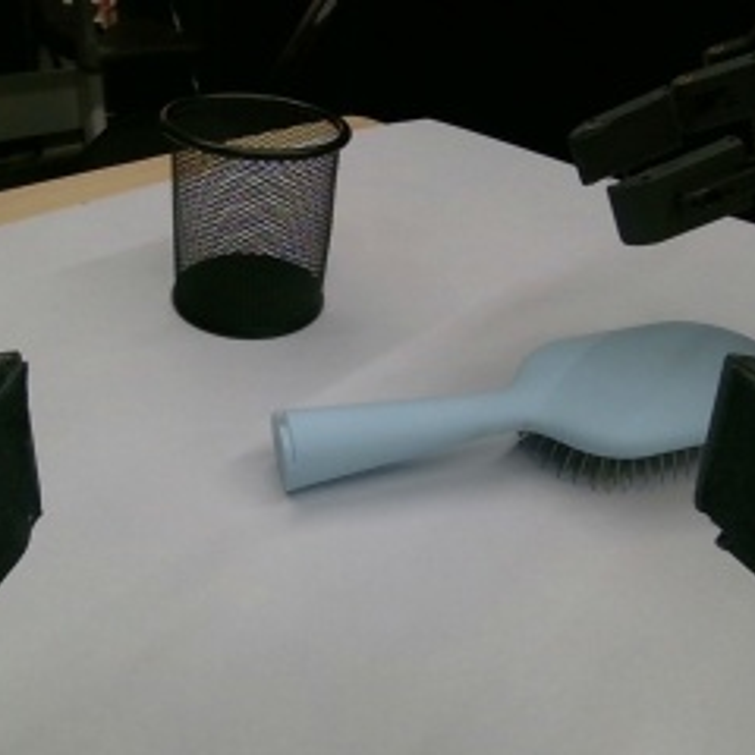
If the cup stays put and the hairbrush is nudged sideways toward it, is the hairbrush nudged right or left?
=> left
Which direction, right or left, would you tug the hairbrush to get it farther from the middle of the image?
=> right
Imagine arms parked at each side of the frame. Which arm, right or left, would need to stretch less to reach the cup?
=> left
